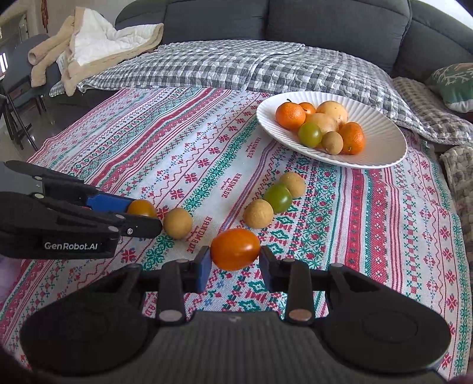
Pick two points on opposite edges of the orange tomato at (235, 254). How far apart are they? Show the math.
True size ≈ 2.7 cm
Edge pixels: (232, 229), (238, 269)
Apparent size = √((238 − 232)² + (269 − 229)²) = 40 px
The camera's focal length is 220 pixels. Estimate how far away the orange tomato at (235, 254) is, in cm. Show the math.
Distance from the camera = focal length × true size ÷ apparent size = 220 × 2.7 ÷ 40 = 14.8 cm
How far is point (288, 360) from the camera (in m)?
0.039
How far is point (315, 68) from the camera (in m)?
0.380
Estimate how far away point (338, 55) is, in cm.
57.8
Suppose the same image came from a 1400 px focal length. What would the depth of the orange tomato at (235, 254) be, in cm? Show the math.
Distance from the camera = focal length × true size ÷ apparent size = 1400 × 2.7 ÷ 40 = 94.5 cm
